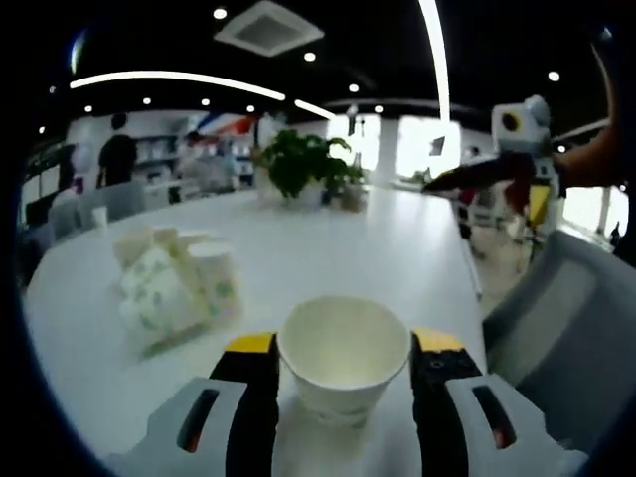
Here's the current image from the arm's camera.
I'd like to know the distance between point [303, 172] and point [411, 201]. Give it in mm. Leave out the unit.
815
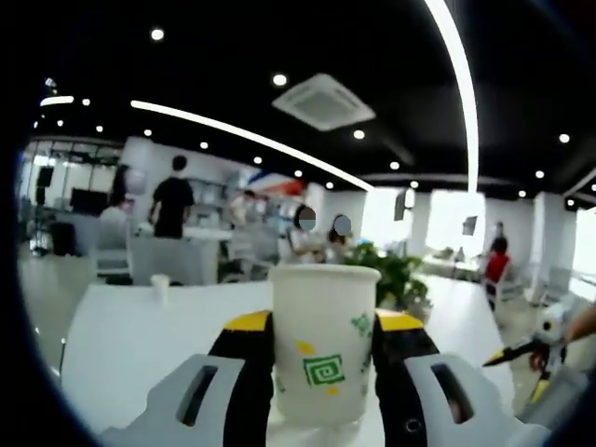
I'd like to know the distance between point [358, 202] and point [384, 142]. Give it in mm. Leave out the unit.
3168
